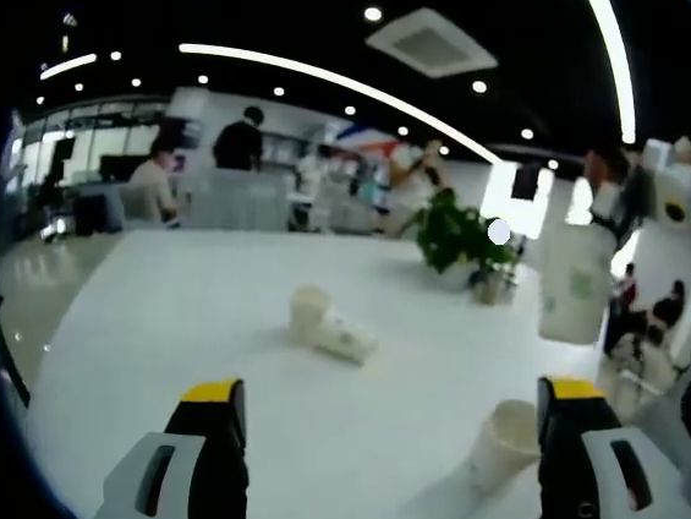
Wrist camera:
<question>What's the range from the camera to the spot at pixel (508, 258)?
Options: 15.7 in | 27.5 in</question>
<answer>27.5 in</answer>
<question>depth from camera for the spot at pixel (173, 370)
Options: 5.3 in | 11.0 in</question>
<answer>11.0 in</answer>
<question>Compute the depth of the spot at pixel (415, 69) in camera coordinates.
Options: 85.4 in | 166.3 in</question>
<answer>85.4 in</answer>
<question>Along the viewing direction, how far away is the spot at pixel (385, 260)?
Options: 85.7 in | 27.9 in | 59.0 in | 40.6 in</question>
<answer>40.6 in</answer>
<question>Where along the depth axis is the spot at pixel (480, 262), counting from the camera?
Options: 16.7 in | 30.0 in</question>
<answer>30.0 in</answer>
